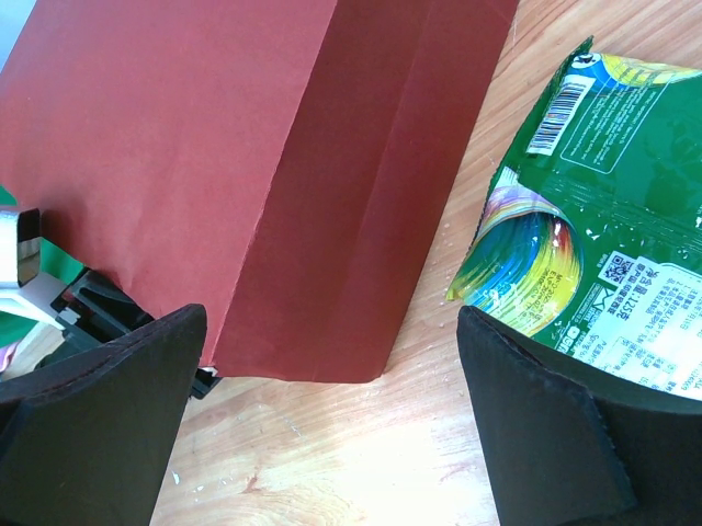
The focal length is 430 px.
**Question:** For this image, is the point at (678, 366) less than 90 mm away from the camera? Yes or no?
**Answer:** no

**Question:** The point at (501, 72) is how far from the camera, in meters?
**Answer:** 0.230 m

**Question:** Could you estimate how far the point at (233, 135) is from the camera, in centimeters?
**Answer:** 17.4 cm

